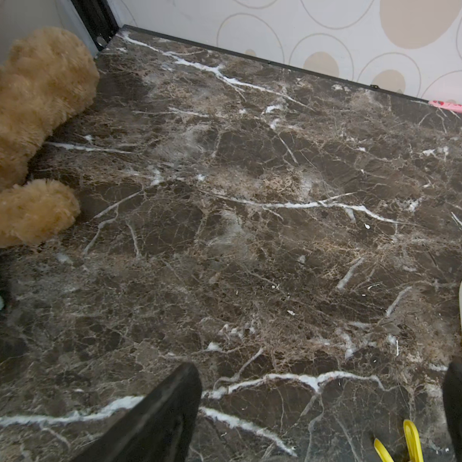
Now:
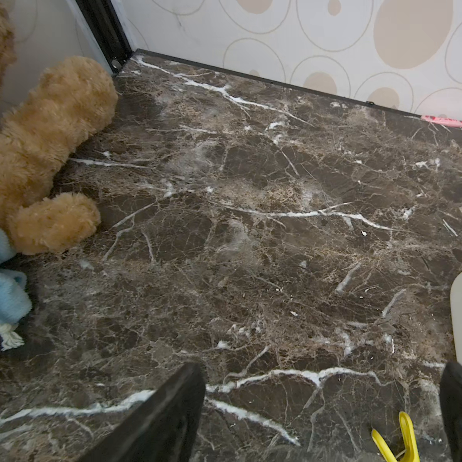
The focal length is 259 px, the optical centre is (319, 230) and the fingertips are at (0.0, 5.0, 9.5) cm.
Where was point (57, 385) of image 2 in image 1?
[31, 391]
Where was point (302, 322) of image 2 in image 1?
[300, 322]
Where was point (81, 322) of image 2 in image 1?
[58, 322]
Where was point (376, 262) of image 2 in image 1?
[380, 258]
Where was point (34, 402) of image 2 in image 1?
[4, 409]
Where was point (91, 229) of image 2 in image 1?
[69, 220]
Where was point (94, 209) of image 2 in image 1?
[71, 198]
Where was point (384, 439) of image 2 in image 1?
[387, 448]
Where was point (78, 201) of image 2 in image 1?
[53, 189]
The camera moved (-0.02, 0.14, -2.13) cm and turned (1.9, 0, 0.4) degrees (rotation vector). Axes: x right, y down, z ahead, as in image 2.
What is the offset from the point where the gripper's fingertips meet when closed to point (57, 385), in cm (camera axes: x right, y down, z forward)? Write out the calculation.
Same point in image 1: (31, 391)
Lens distortion: small
With the camera's turn undone = (31, 391) rotated by (-1.9, 0, -0.4) degrees = (26, 405)
Parallax in x = 26 - 57 = -31 px
Pixels from centre = 26 - 319 = -293 px
Depth = (focal length × move right - pixels from centre × move ahead) / parallax = (259 × (-0.02) - (-293) × (-2.13)) / (-31) = (-5.18 - 624.09) / (-31) = -629.27 / (-31) = 20.3 cm
Right of the camera ≈ -20.6 cm
Down from the camera ≈ 11.4 cm
From the fingertips = (right, down, depth) - fingertips = (-20.6, 11.4, 20.3) - (0.0, 5.0, 9.5) = (-20.6, 6.4, 10.8) cm
Between the fingers? no
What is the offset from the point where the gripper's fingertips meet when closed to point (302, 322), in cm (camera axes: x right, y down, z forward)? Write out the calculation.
Same point in image 1: (300, 322)
Lens distortion: small
With the camera's turn undone = (300, 322) rotated by (-1.9, 0, -0.4) degrees = (300, 332)
Parallax in y = 332 - 322 = 10 px
Pixels from centre = 332 - 230 = 102 px
Depth = (focal length × move down - pixels from centre × move ahead) / parallax = (259 × 0.14 - 102 × (-2.13)) / 10 = (36.26 - (-217.26)) / 10 = 253.52 / 10 = 25.4 cm
Right of the camera ≈ -1.7 cm
Down from the camera ≈ 8.4 cm
From the fingertips = (right, down, depth) - fingertips = (-1.7, 8.4, 25.4) - (0.0, 5.0, 9.5) = (-1.7, 3.4, 15.9) cm
Between the fingers? no
